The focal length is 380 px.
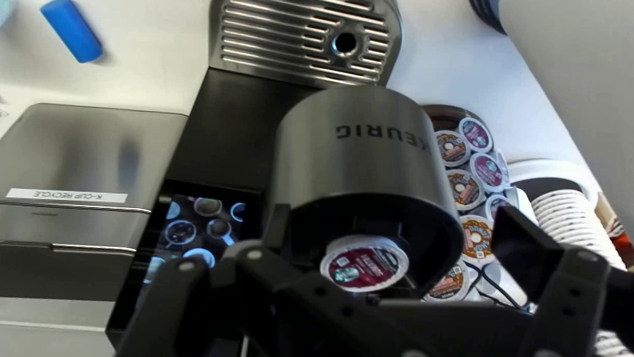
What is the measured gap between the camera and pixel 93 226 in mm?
387

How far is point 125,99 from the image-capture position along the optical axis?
0.498 m

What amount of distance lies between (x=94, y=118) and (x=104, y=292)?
21.9cm

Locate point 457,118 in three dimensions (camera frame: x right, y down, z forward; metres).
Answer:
(0.184, -0.079, 0.493)

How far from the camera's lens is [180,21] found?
1.366 ft

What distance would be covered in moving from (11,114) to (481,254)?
2.029 feet

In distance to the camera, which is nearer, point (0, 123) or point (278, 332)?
point (278, 332)

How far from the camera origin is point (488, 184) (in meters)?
0.426

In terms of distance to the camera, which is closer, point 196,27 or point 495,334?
point 495,334

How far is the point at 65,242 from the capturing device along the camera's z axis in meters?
0.372

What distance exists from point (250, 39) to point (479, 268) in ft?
1.057

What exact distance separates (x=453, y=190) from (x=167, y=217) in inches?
11.33

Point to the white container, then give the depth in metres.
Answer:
(365, 266), 0.218 metres

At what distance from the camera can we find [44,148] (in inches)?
17.73

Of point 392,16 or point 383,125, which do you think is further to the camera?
point 392,16

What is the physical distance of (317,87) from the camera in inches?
17.18

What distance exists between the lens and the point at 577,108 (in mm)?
265

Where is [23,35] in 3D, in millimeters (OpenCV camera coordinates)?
(-334, -163, 432)
